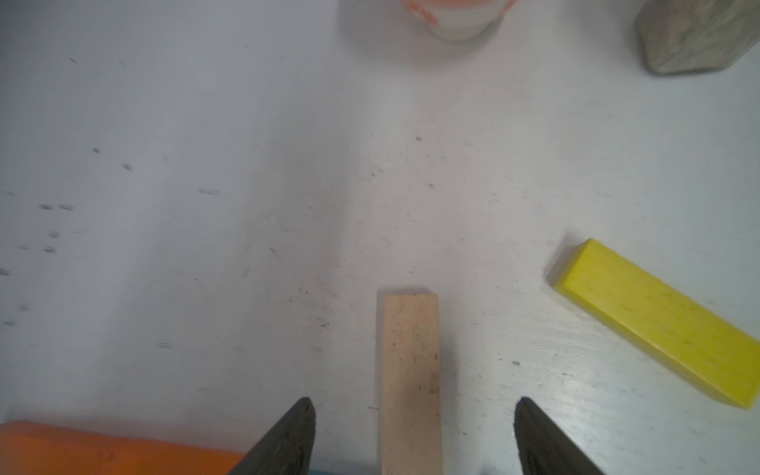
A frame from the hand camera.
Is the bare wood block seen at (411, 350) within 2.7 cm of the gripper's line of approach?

Yes

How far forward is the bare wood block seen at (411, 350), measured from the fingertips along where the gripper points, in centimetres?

4.0

